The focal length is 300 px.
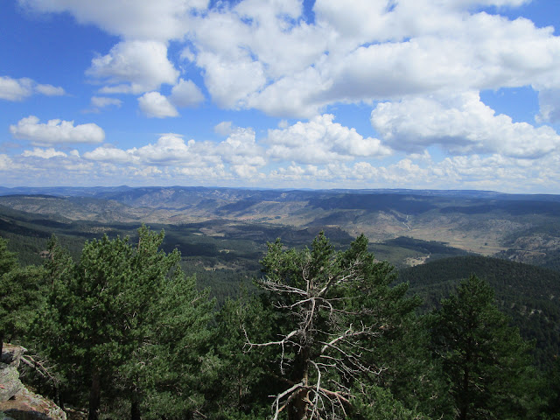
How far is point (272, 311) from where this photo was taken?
17.9 meters

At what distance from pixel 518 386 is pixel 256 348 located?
65.6 feet

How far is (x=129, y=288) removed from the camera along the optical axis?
56.8 feet

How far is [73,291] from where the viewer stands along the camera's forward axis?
17391 mm

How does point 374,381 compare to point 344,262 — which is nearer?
point 374,381

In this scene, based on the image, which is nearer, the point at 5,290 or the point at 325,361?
the point at 325,361

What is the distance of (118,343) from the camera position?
56.1 ft

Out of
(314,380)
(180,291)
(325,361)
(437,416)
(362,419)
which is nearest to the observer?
(362,419)

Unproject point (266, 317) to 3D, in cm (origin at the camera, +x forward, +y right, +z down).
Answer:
(1811, -81, 641)

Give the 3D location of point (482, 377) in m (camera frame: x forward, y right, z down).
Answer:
(23.03, 15.41, 12.74)

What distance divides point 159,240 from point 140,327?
1006cm

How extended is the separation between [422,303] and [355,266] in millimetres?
17445

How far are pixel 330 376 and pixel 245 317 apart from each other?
8752 millimetres

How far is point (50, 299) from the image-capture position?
704 inches

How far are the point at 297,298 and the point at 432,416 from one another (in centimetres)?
1469

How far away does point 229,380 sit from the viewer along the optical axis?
24.2m

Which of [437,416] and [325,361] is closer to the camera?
[325,361]

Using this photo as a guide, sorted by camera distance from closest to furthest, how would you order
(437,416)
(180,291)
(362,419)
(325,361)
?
(362,419) < (325,361) < (437,416) < (180,291)

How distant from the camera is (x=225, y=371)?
74.1ft

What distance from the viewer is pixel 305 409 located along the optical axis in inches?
433

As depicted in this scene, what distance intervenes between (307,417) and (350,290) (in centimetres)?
1148

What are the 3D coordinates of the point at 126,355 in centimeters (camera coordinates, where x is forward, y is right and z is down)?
(1653, -838, 795)

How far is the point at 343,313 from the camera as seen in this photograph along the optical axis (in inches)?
563
